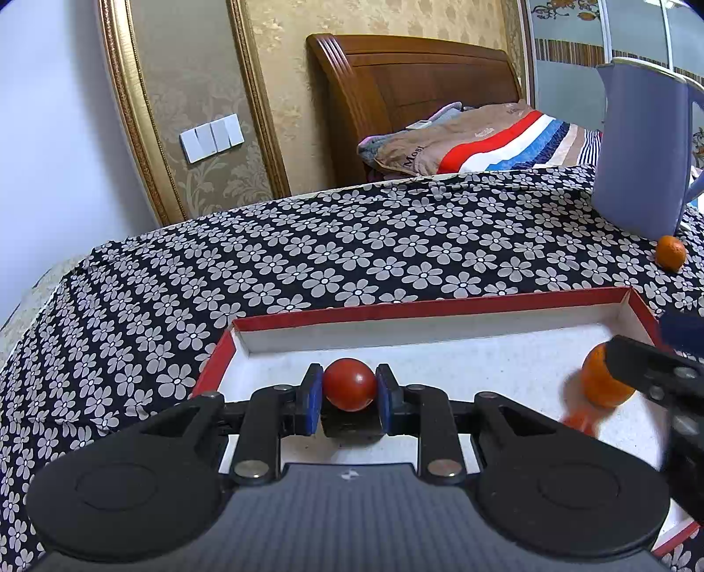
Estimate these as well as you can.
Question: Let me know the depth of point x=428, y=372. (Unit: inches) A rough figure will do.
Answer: approx. 8in

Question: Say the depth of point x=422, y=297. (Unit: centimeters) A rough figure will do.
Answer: approx. 28cm

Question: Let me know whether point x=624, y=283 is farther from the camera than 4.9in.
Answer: yes

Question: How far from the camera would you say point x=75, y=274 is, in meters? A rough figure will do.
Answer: approx. 0.45m

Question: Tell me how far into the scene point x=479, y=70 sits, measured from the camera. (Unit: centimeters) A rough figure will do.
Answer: approx. 147cm

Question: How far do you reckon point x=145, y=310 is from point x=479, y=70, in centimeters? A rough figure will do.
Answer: approx. 200cm

